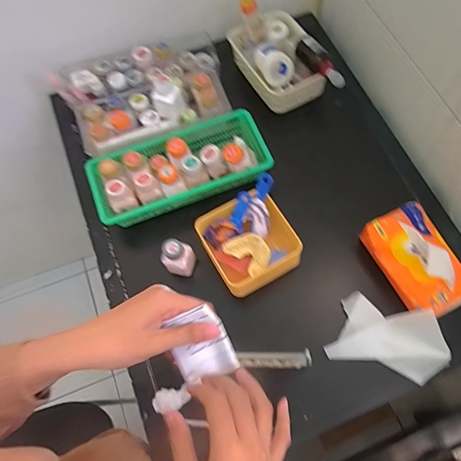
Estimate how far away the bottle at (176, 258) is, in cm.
58.1
